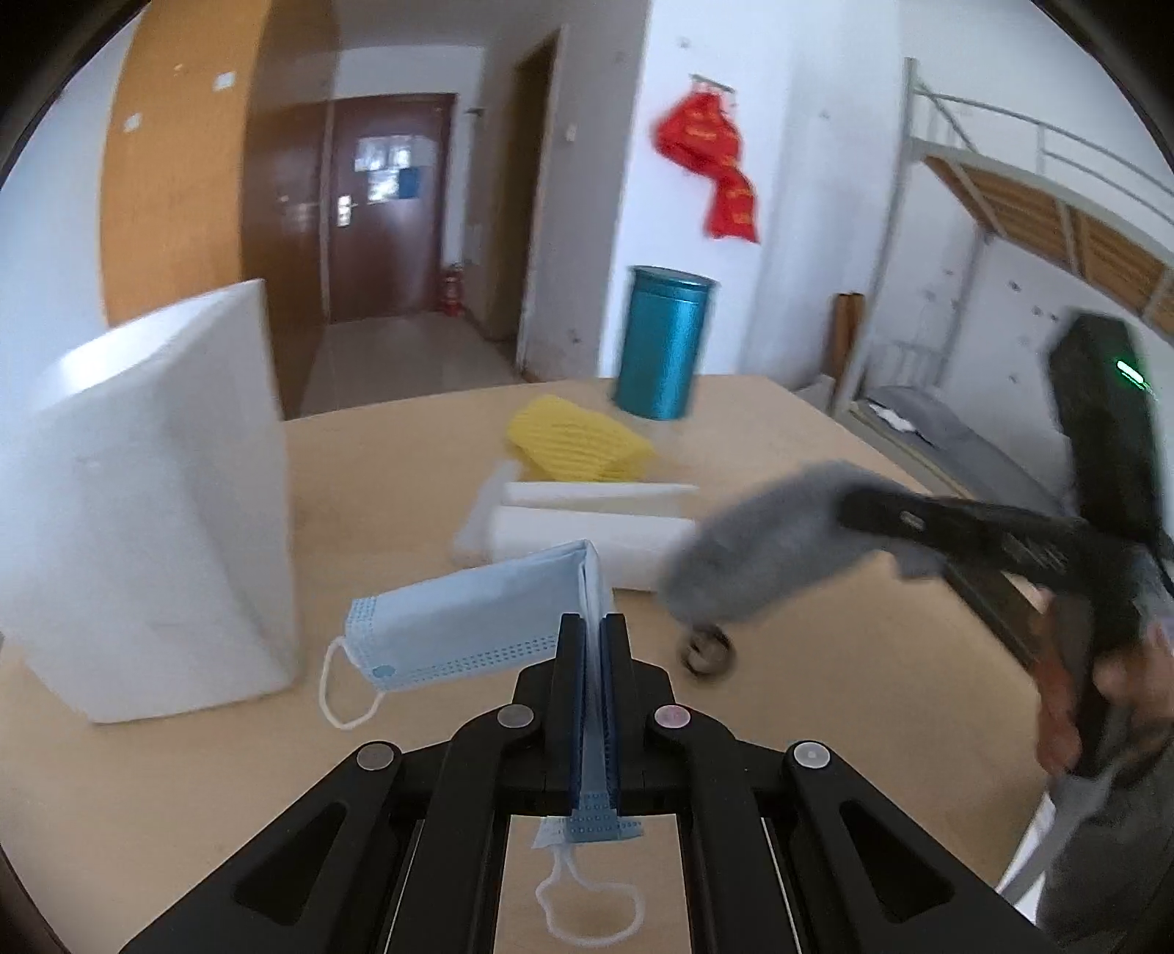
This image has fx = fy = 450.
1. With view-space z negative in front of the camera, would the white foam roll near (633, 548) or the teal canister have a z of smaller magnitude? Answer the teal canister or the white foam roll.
the white foam roll
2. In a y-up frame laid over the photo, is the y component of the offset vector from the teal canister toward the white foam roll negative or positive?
negative
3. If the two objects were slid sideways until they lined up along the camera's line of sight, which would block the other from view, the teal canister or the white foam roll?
the white foam roll
